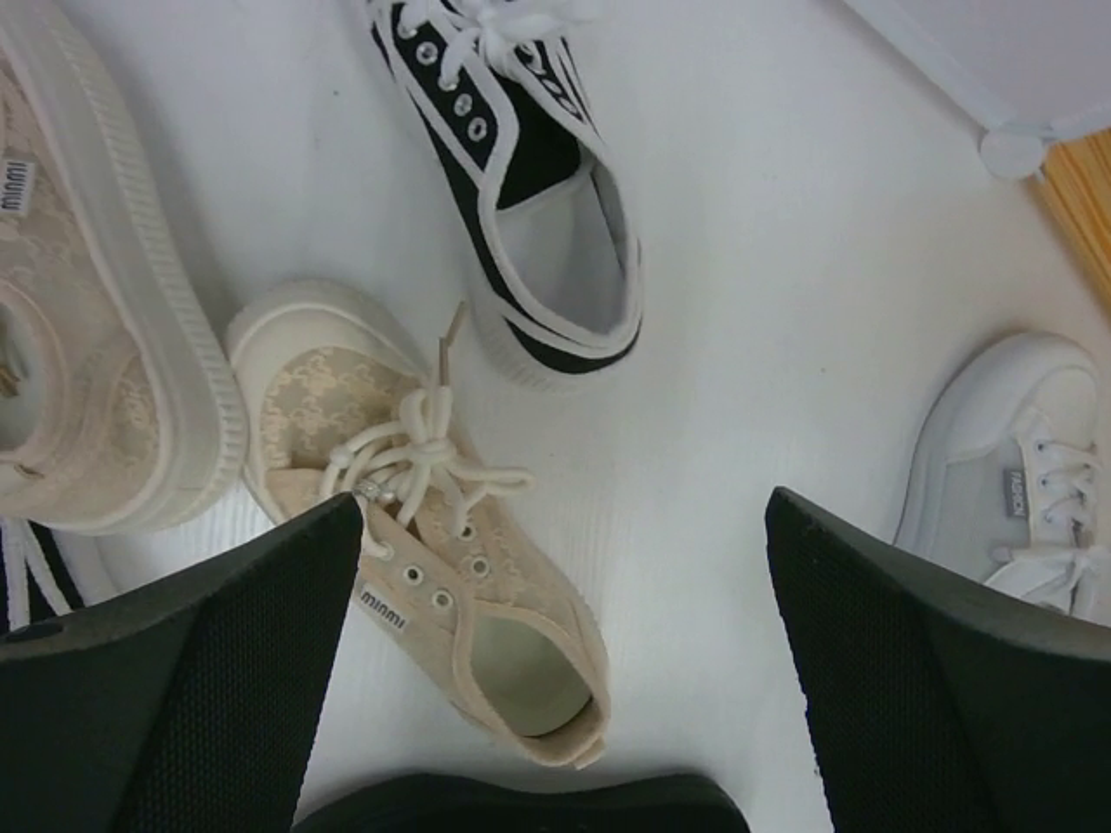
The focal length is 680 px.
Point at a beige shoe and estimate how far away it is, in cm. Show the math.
Location: (344, 412)
Edges: (242, 316), (604, 727)
Span in the image = sqrt((604 - 242)^2 + (727 - 316)^2) = 548 px
Real span: about 22.8 cm
Depth = focal length * real span / span in the image = 680 * 22.8 / 548 = 28.3 cm
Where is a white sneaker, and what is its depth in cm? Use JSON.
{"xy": [1000, 502], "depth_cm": 37.5}
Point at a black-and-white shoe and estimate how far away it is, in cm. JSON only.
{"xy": [483, 68], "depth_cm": 26.1}
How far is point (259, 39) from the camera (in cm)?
31.5
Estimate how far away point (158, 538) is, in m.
0.31
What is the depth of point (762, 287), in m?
0.39
